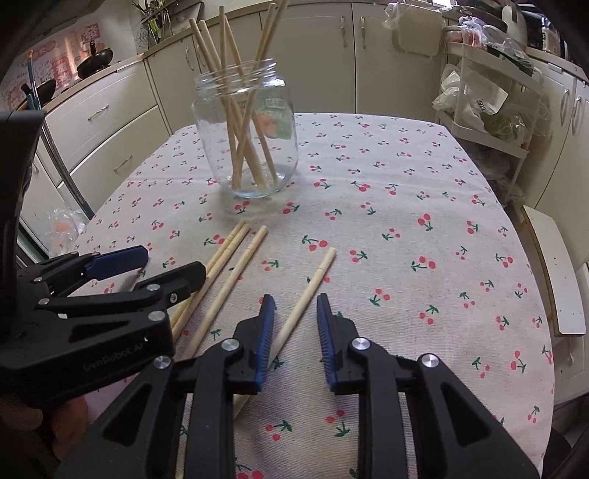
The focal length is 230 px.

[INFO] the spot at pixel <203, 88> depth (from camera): 128 millimetres
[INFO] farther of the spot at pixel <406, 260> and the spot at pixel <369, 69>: The spot at pixel <369, 69>
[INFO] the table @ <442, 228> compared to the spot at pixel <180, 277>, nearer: The spot at pixel <180, 277>
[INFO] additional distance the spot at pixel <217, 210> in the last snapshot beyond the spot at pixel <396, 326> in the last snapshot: 87 millimetres
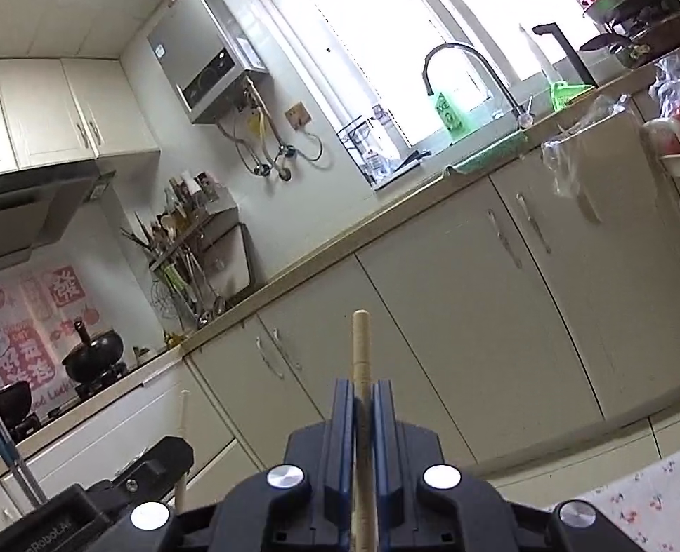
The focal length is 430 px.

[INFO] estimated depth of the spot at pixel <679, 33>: 607 millimetres
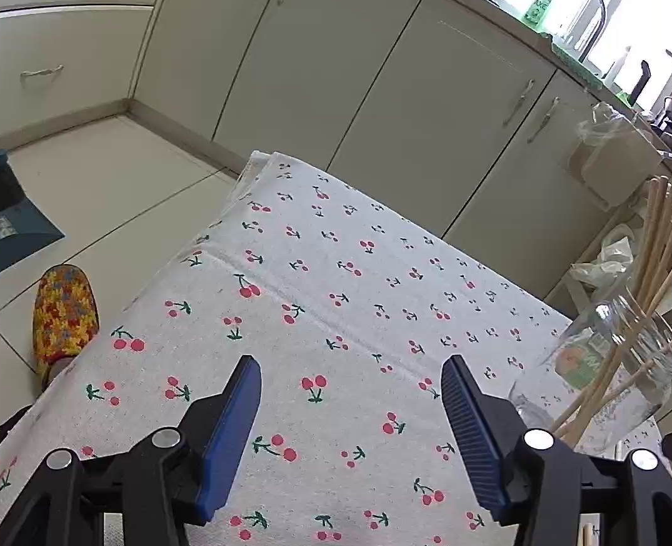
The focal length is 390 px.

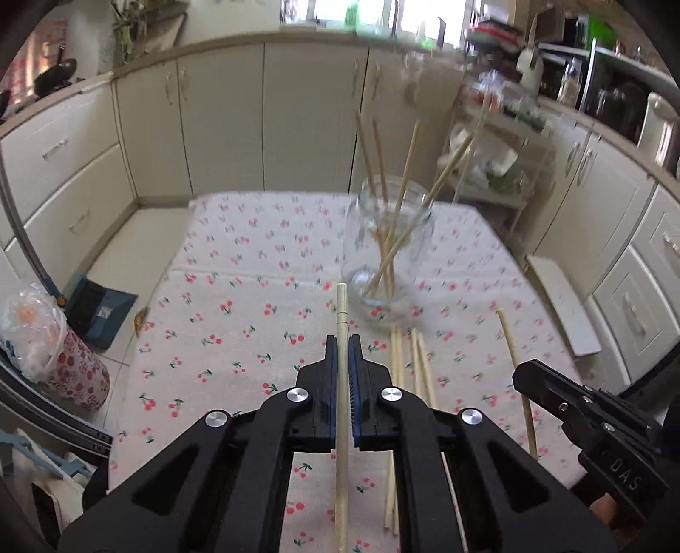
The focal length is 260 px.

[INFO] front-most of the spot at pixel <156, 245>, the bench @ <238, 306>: The bench @ <238, 306>
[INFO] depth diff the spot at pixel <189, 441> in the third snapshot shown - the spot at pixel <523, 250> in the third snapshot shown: -907 millimetres
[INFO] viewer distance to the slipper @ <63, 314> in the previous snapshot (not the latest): 418 millimetres
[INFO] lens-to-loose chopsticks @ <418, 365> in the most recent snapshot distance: 235 millimetres
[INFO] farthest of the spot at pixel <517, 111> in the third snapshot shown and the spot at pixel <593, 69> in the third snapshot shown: The spot at pixel <593, 69> in the third snapshot shown
